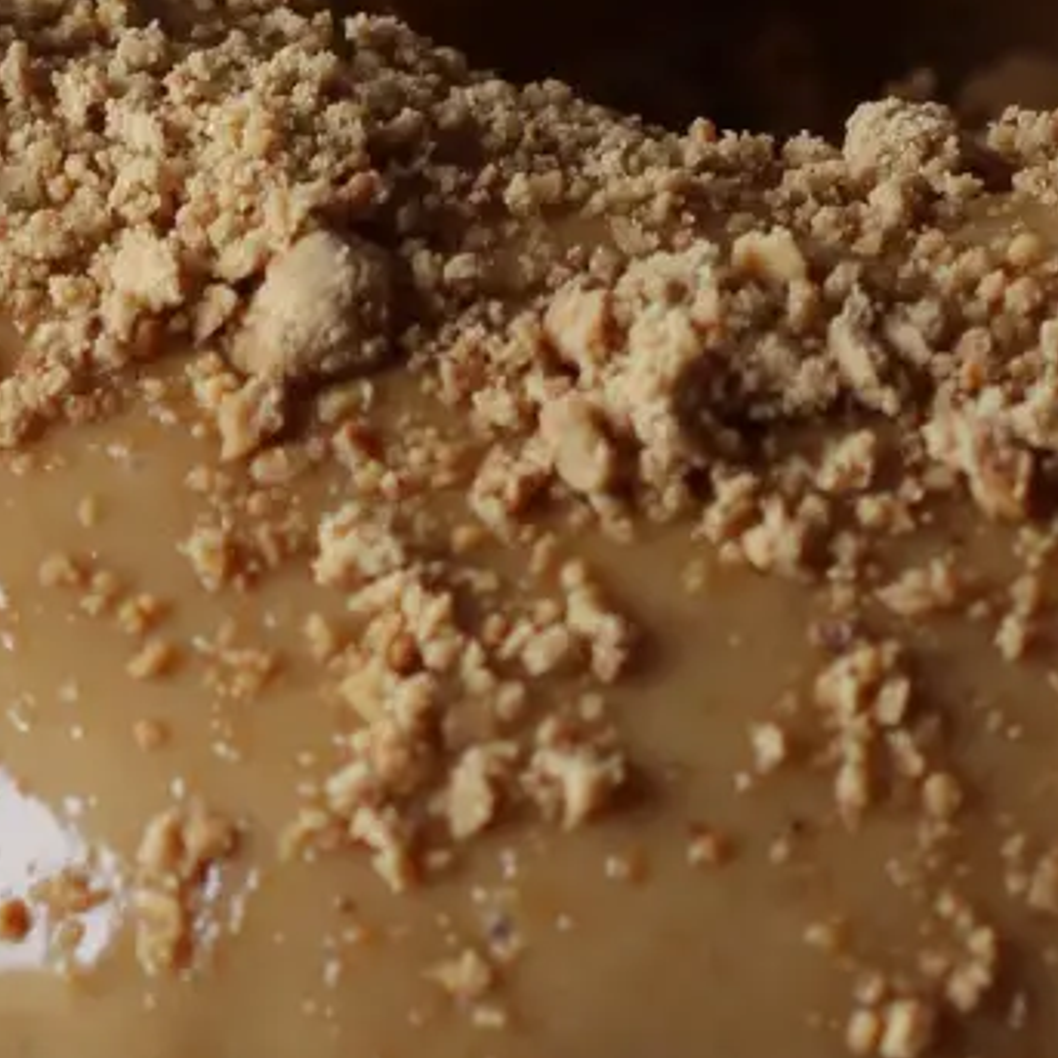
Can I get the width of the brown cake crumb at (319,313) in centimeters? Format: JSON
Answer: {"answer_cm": 1}
